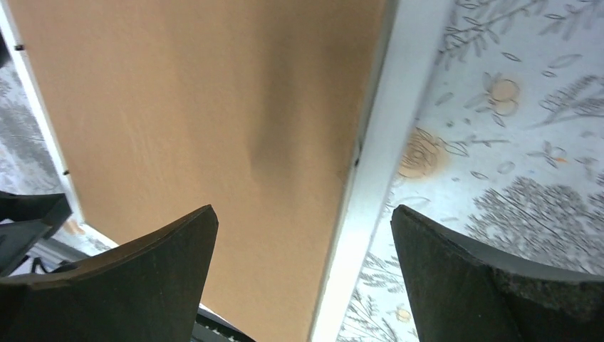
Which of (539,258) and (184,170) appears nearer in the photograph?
(539,258)

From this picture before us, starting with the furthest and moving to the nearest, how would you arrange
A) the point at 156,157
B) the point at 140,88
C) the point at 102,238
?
the point at 102,238 → the point at 156,157 → the point at 140,88

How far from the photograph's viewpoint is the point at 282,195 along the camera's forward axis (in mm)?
201

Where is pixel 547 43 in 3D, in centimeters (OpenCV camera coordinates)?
(9.6, -5.2, 12.1)

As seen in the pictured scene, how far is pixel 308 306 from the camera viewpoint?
0.243 meters

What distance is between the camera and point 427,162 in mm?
166

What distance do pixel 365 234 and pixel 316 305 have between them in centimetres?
8.4

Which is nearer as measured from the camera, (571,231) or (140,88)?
(571,231)

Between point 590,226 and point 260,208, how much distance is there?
0.592ft

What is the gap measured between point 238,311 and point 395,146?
0.232 m

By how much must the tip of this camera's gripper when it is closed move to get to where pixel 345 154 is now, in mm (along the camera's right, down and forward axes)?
(23, -29, 18)

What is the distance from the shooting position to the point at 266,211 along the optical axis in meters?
0.214

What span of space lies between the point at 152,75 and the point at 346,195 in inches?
5.91

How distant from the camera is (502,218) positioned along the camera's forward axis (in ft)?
0.526

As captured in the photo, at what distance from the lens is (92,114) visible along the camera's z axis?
10.14 inches

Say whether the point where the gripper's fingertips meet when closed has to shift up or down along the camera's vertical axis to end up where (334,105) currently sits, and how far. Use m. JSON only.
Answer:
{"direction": "up", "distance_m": 0.054}

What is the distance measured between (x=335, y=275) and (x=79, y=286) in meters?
0.185

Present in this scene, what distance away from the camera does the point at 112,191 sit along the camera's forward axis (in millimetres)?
306

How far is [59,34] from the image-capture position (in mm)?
230

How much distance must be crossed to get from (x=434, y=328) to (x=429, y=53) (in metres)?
0.111

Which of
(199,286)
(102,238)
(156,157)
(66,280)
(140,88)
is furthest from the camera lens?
(102,238)

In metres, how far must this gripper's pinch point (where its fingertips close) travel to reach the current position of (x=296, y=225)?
0.061

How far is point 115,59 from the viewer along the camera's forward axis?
8.41 inches

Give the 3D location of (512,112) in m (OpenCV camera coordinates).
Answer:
(0.093, -0.028, 0.137)

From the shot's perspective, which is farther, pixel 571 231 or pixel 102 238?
pixel 102 238

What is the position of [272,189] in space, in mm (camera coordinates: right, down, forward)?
(-21, 10, 202)

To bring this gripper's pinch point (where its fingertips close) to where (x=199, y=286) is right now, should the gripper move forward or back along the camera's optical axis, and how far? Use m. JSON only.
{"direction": "back", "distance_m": 0.024}
